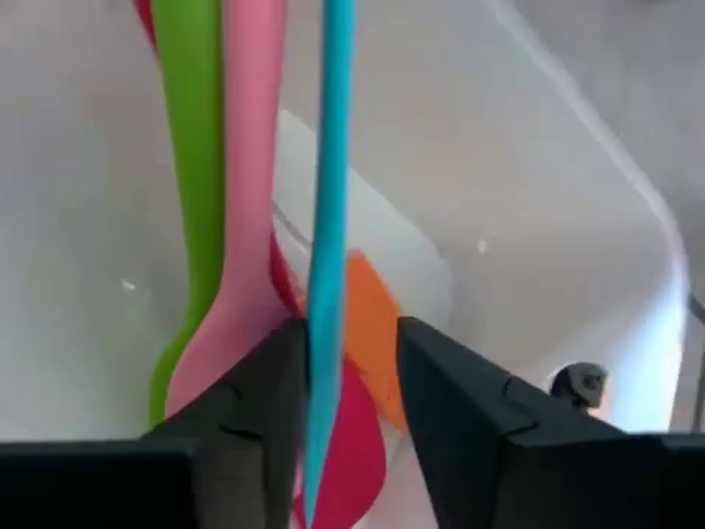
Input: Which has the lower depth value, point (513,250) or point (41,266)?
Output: Point (41,266)
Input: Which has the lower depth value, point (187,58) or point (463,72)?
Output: Point (187,58)
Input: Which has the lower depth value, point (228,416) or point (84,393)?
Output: Point (228,416)
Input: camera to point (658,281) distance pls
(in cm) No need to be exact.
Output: 14 cm
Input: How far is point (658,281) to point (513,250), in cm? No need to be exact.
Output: 4 cm
